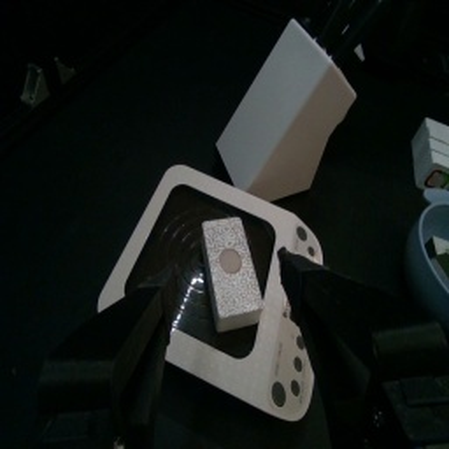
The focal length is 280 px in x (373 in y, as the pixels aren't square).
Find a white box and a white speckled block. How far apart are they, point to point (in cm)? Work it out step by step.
White box: at (290, 109), depth ≈ 29.9 cm
White speckled block: at (234, 274), depth ≈ 21.9 cm
Gap across the image ≈ 14.0 cm
Depth gap = 29.9 - 21.9 = 8.0 cm
Distance = sqrt(gap across the image^2 + depth gap^2) = sqrt(14.0^2 + 8.0^2) = 16.1 cm
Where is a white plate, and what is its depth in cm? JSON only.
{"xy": [162, 225], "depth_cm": 25.3}
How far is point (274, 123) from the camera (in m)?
0.311
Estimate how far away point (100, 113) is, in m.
0.418
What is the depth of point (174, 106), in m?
0.445
